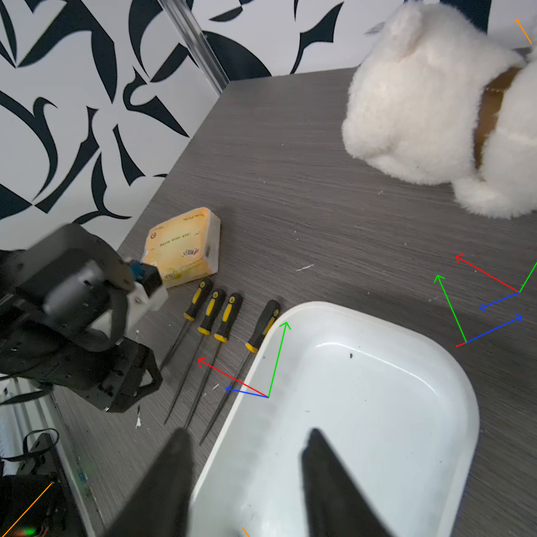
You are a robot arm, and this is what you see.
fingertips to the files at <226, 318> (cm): 30.0
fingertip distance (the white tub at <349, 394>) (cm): 21.7
